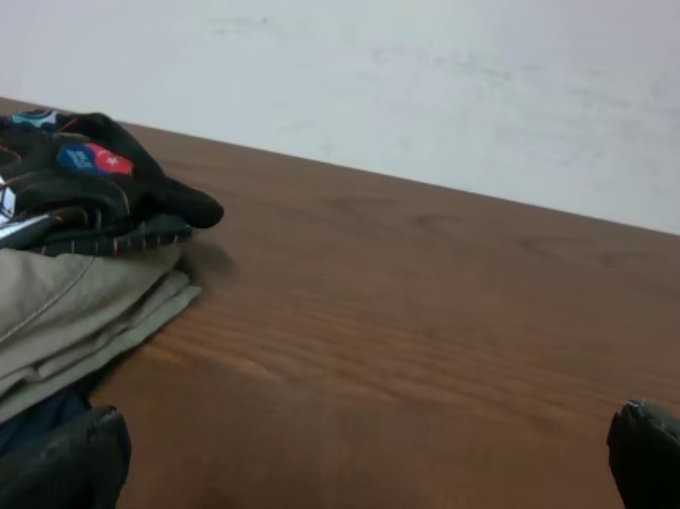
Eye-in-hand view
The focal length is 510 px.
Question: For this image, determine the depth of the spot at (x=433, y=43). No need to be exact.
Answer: 21 inches

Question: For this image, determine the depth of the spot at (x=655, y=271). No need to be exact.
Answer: 20 inches

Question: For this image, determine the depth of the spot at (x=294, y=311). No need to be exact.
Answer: 15 inches

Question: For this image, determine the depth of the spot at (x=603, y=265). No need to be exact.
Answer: 20 inches

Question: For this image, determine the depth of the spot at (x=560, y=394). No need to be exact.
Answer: 14 inches

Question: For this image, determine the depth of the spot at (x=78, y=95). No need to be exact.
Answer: 25 inches

